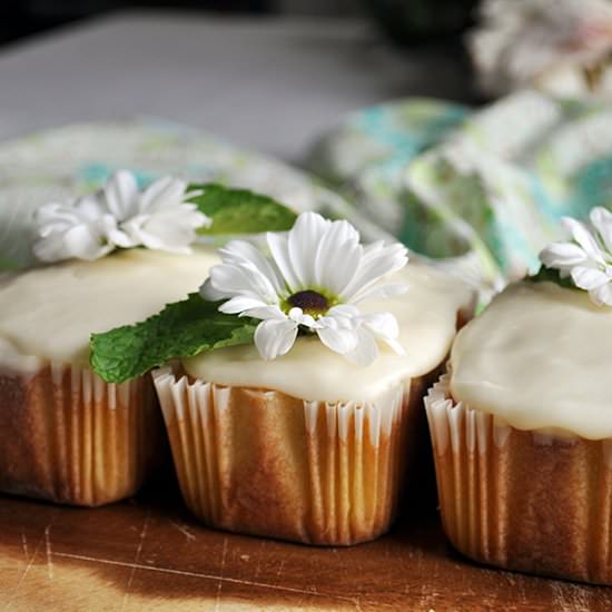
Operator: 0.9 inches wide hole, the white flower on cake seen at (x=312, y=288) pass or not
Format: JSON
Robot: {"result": false}
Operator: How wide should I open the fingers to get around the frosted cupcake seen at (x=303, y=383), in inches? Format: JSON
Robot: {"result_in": 2.6}
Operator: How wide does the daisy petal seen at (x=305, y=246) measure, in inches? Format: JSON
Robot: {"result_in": 0.3}
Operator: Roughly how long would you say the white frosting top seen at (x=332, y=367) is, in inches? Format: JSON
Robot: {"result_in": 2.6}
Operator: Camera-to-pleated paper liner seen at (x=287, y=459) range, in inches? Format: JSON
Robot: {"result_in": 16.2}
